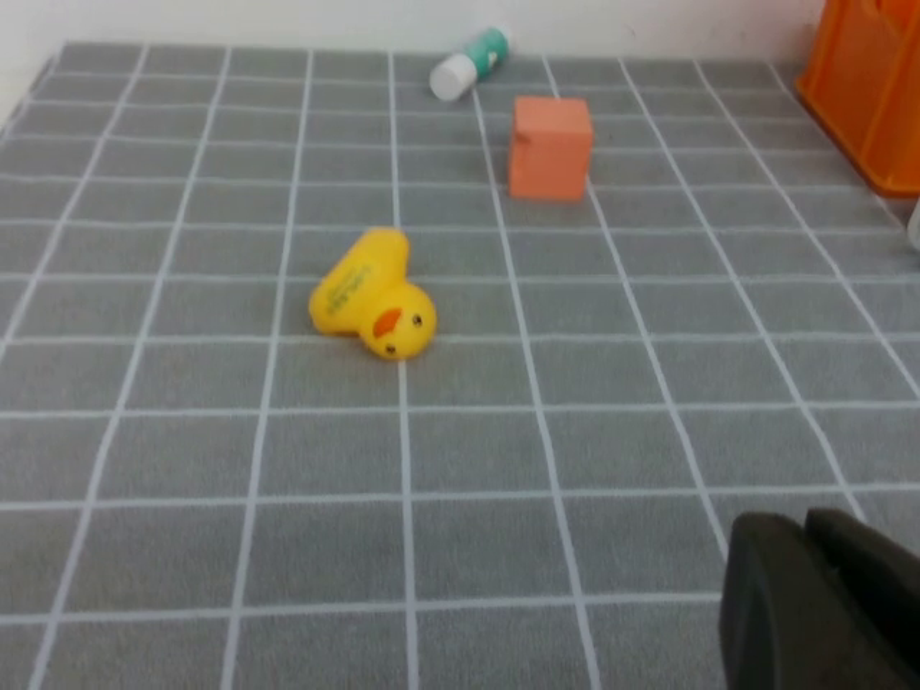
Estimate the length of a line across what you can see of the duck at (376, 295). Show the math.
Actual size ~ 4.5 cm
Edge pixels: (337, 261), (429, 341)
Size in pixels = sqrt((429 - 337)**2 + (341 - 261)**2) = 122 px
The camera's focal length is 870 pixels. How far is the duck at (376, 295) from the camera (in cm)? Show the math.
Distance from the camera = focal length * actual size / size in pixels = 870 * 4.5 / 122 = 32.1 cm
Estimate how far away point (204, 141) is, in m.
0.46
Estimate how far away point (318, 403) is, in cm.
31.4
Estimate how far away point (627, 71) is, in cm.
55.9
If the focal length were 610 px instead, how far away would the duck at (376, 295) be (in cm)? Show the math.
Distance from the camera = focal length * actual size / size in pixels = 610 * 4.5 / 122 = 22.5 cm
